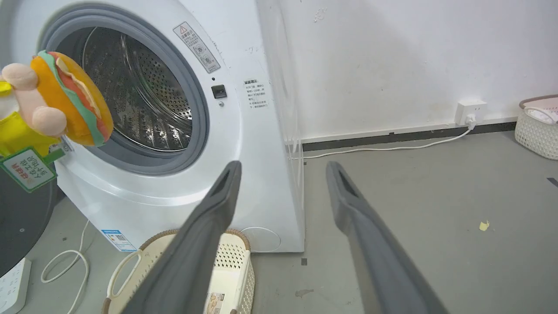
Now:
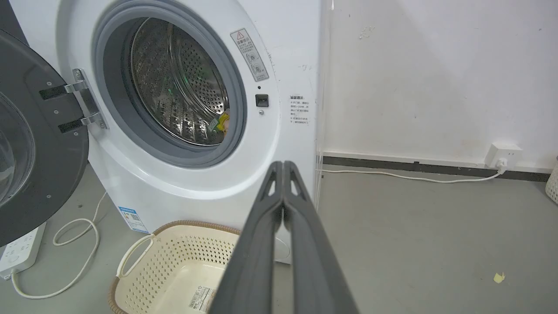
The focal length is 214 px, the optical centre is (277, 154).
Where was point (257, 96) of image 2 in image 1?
[213, 88]
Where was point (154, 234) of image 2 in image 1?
[141, 249]
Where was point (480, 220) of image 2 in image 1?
[459, 176]
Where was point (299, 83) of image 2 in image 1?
[249, 66]
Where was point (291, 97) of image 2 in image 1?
[245, 82]
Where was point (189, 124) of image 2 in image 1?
[161, 134]
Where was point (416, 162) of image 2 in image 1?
[391, 133]
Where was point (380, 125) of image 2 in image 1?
[351, 104]
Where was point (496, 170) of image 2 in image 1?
[466, 127]
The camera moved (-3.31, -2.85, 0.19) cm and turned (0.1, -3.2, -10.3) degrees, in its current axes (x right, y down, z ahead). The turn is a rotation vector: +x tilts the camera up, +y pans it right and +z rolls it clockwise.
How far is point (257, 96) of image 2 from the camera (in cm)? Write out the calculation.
In image 1: (213, 88)
Lens distortion: small
Without the rotation = (213, 88) rotated by (-0.1, 3.2, 10.3) degrees = (238, 80)
Shift in x = 238 − 257 = -19 px
Pixels from centre = 238 − 277 = -39 px
Depth = (focal length × move right − pixels from centre × move ahead) / shift = (214 × (-3.31) − (-39) × 0.19) / (-19) = (-708.34 − (-7.41)) / (-19) = -700.93 / (-19) = 36.9 cm
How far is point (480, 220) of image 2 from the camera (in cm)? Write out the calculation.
In image 1: (459, 176)
Lens distortion: too large to triangulate
Estimated depth ≈ 69.3 cm
